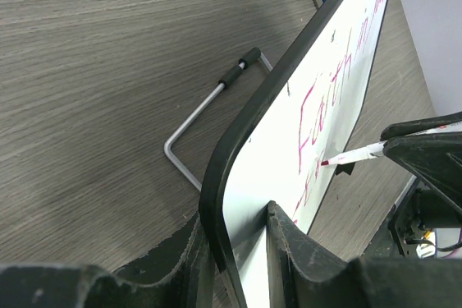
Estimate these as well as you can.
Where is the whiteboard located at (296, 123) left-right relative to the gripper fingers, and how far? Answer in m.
Right by 0.026 m.
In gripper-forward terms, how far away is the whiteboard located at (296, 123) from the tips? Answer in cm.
Roughly 2.8 cm.
